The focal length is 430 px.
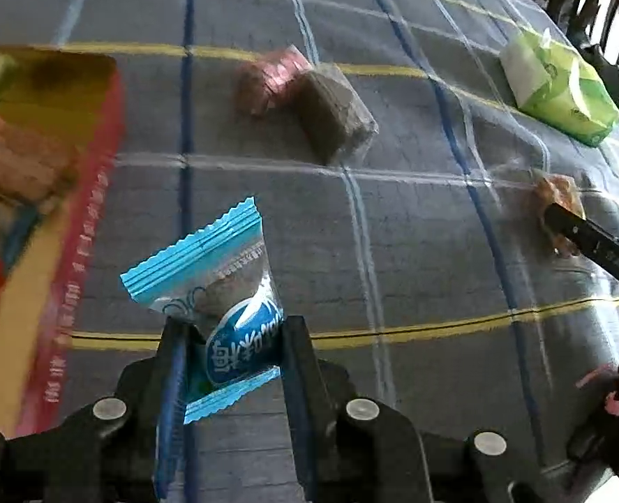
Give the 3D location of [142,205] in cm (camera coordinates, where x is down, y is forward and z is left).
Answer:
(-2.5, 22.5, 9.2)

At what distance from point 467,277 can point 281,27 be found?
257 mm

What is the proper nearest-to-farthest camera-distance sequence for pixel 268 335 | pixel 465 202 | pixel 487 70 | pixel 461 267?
pixel 268 335, pixel 461 267, pixel 465 202, pixel 487 70

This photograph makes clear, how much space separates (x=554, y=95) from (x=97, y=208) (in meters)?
0.428

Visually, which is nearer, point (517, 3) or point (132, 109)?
point (132, 109)

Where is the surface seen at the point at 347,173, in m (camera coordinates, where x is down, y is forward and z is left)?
(-0.051, 0.280, -0.026)

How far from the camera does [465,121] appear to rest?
0.348m

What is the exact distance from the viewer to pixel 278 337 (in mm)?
116

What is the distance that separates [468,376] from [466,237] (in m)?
0.097

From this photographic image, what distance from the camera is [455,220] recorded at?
29.2 centimetres

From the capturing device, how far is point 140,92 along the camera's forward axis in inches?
10.30

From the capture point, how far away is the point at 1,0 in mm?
268

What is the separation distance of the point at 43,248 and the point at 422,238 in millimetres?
227

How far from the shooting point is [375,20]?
0.395m

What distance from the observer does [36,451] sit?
6.2 cm

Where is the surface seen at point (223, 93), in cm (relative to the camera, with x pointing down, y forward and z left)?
(-11.0, 28.2, 5.8)

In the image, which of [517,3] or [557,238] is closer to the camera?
[557,238]

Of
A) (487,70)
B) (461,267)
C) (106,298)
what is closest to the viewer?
(106,298)

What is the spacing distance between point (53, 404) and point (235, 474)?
0.089 metres

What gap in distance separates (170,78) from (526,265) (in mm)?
294

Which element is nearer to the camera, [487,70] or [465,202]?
[465,202]

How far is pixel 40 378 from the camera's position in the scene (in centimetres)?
13.9

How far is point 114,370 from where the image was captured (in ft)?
0.593
